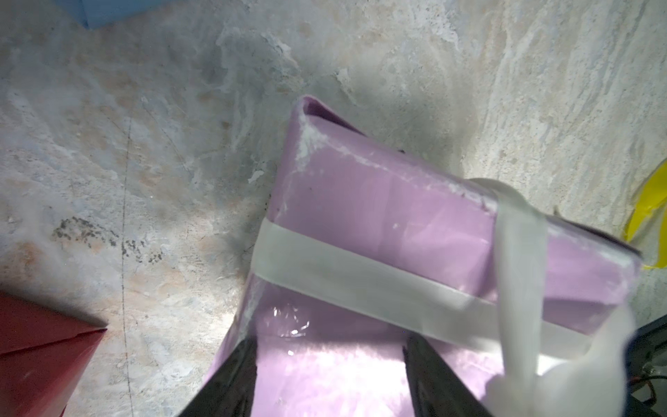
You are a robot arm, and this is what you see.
**Question:** How far in front of the end effector tip, along its axis, is the lilac gift box located at <379, 216> (millimetres)? Just the number.
**Answer:** 13

**Question:** In the gripper frame, how far must I translate up or down so I'm aligned with the lilac gift box located at <379, 216> (millimetres)? Just the number. Count down as positive.
**Answer:** -49

**Question:** Give the horizontal offset in the image from the fingertips to the lilac gift box located at <379, 216>. Answer in millimetres. Just the number. Use signs: + is right.
**Answer:** 18

